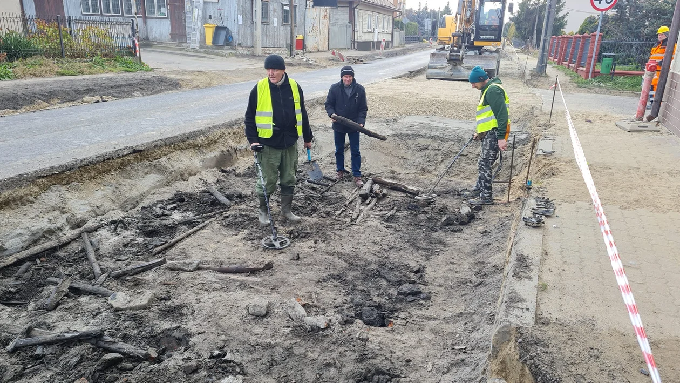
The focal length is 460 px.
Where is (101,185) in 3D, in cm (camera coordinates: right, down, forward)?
(-316, -8, 611)

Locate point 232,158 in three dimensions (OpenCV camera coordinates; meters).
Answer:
(-2.01, -0.63, 8.63)

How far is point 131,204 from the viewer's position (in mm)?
6355

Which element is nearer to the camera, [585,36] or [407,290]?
[407,290]

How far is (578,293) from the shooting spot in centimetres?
366

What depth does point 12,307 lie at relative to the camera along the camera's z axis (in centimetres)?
420

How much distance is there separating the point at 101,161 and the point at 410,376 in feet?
16.4

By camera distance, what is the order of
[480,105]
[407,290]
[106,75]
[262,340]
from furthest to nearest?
[106,75], [480,105], [407,290], [262,340]

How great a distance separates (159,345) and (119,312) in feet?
2.07

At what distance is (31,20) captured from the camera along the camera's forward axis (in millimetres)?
16141

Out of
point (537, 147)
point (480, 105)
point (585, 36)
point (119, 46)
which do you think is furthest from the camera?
point (585, 36)

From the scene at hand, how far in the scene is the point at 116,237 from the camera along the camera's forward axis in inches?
219

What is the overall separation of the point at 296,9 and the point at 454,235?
29.2m

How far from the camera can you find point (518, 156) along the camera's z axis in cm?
880

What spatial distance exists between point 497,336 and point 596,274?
1395 mm

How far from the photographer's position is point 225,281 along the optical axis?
15.3ft

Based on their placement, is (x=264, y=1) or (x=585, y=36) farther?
(x=264, y=1)

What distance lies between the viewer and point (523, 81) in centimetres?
2039

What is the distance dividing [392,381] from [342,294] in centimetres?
132

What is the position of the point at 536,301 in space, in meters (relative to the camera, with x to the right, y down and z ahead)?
(1.49, 0.83, 3.50)

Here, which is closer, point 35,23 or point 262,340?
point 262,340

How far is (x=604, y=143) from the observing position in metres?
8.80

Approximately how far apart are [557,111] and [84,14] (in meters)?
26.8
